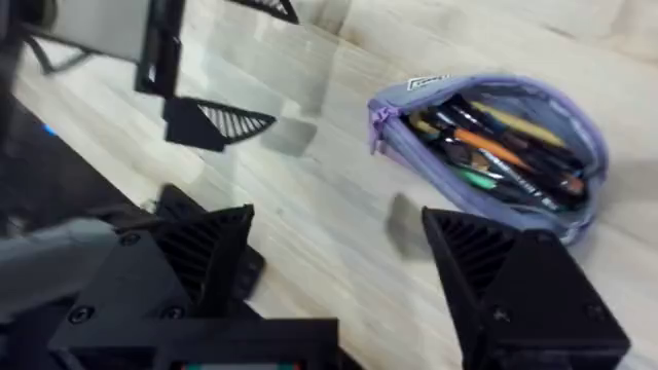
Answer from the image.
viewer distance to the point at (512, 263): 5 in.
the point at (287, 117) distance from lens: 19 in.
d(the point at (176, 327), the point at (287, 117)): 15 in.
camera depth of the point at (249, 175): 20 in.
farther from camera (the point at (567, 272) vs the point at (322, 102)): The point at (322, 102).
